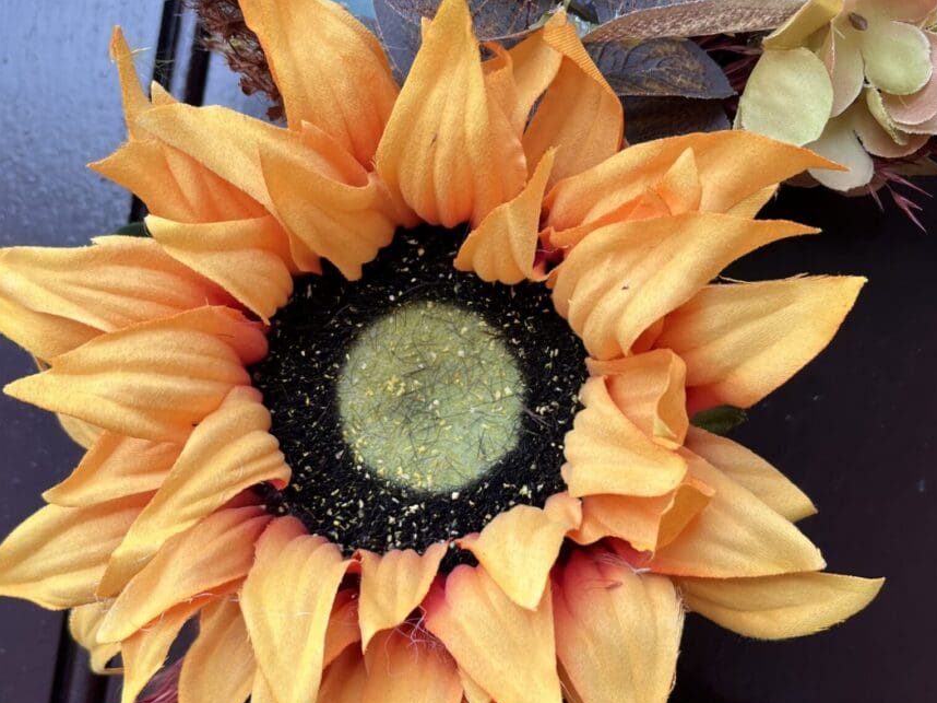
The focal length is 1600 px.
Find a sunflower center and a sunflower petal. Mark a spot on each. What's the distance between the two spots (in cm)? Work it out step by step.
Sunflower center: at (418, 397), depth ≈ 28.1 cm
Sunflower petal: at (144, 376), depth ≈ 25.9 cm
Difference across the image ≈ 4.5 cm
Depth difference = 28.1 − 25.9 = 2.2 cm
Total distance = √(difference across the image² + depth difference²) = √(4.5² + 2.2²) = 5.0 cm
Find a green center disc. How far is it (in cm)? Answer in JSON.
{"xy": [430, 398], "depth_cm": 28.1}
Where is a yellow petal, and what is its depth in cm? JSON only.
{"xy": [312, 48], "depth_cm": 25.5}
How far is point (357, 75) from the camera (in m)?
0.258
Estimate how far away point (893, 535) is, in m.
0.334
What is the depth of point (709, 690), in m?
0.335
